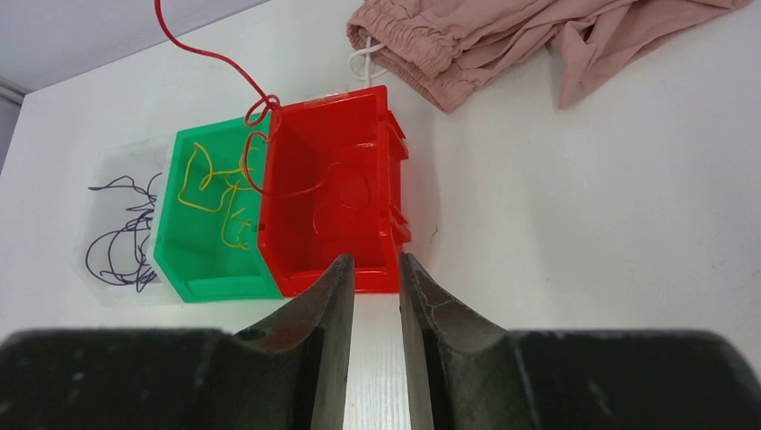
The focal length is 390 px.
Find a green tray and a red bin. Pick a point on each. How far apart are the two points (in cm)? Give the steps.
Green tray: pixel (205, 275), depth ≈ 42.2 cm
Red bin: pixel (336, 143), depth ≈ 42.0 cm
Difference across the image ≈ 20.3 cm
Depth difference = 42.2 - 42.0 = 0.2 cm
Straight-line distance = sqrt(difference across the image^2 + depth difference^2) = sqrt(20.3^2 + 0.2^2) = 20.3 cm
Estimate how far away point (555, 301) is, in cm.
31.5
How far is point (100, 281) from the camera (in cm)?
42.4
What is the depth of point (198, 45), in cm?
58.8
